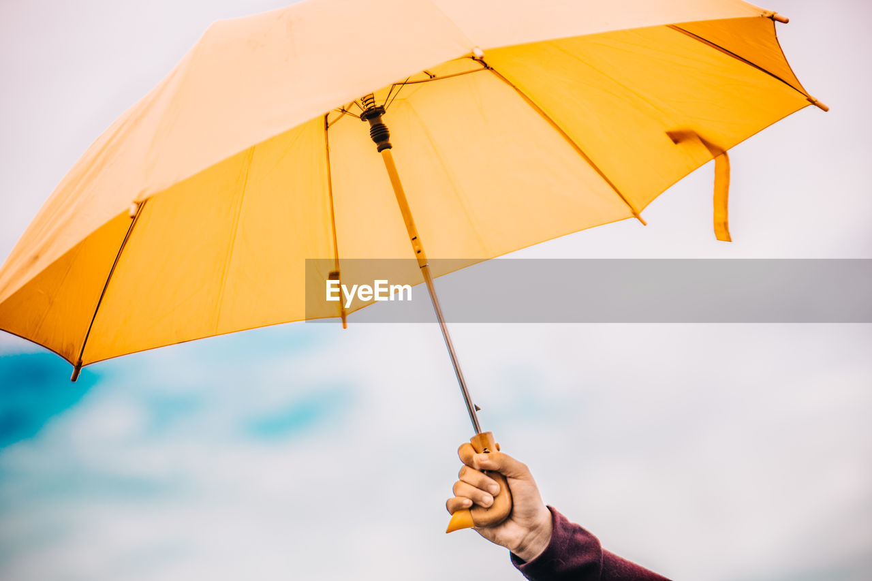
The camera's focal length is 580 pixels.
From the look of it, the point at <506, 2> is 47.3 centimeters from the camera.
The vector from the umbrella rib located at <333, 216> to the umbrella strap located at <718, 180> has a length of 44.4 centimeters.
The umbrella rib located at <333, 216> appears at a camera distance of 71.3 centimeters.
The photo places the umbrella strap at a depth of 64.5 centimeters.
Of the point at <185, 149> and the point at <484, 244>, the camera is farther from the point at <484, 244>.
